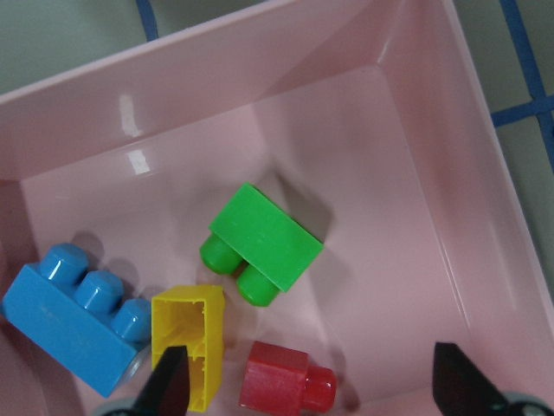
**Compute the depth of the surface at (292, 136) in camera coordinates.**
About 27.9cm.

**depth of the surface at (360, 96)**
About 27.6cm.

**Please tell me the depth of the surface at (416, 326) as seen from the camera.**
About 26.9cm.

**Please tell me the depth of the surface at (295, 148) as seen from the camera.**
About 27.9cm.

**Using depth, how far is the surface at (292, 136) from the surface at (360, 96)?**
About 5.4cm.

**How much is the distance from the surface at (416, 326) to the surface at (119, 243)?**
About 21.4cm.

